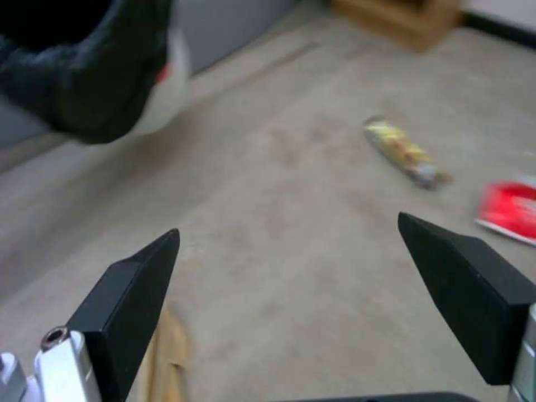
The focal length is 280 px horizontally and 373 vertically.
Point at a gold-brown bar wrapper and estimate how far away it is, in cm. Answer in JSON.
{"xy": [405, 151], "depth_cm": 64.9}
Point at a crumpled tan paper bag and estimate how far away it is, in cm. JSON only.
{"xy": [164, 352], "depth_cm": 41.8}
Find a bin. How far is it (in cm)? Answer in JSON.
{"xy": [84, 72], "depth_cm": 36.8}
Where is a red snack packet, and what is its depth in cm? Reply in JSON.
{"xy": [510, 210], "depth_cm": 52.7}
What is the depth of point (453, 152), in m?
0.67
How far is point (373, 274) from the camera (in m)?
0.49
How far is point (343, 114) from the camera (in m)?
0.77
